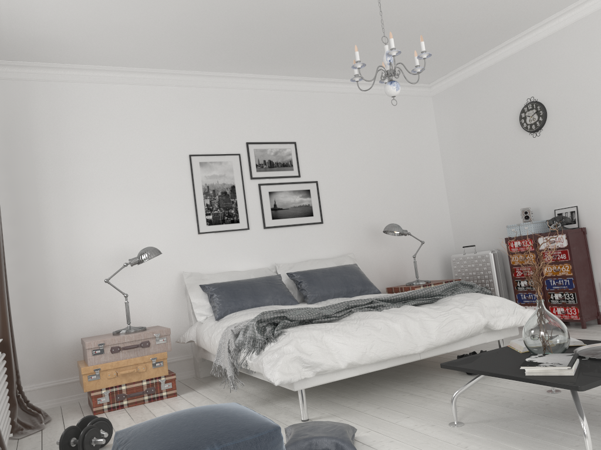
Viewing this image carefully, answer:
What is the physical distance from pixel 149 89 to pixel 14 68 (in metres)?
1.18

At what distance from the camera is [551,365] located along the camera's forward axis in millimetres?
2229

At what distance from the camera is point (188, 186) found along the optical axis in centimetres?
521

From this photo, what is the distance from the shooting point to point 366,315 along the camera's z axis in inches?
139

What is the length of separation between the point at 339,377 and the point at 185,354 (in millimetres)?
2309

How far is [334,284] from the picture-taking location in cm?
504

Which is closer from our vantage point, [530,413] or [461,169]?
[530,413]

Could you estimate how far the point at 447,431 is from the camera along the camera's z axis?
2.61 meters

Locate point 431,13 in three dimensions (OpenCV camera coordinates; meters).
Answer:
(1.18, -1.92, 4.70)

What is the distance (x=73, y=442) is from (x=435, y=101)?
5633 mm

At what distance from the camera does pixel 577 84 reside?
197 inches

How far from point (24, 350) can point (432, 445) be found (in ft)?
11.6

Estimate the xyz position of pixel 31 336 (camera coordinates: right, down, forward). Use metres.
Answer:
(-2.29, 0.95, 4.44)

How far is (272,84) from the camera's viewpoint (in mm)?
5757

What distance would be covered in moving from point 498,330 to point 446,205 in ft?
10.3

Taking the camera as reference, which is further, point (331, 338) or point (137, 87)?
point (137, 87)

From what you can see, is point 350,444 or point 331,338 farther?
point 331,338

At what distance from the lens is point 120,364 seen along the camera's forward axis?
4.05m

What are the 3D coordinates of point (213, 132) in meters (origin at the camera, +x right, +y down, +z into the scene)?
(-0.90, -0.97, 5.41)

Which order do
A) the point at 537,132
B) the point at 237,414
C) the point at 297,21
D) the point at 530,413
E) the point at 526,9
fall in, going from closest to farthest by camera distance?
the point at 237,414, the point at 530,413, the point at 297,21, the point at 526,9, the point at 537,132

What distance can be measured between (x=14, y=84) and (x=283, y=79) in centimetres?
265

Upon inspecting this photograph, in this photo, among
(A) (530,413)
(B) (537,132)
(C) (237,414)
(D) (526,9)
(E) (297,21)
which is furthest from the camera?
(B) (537,132)

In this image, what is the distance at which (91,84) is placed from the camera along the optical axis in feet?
16.2
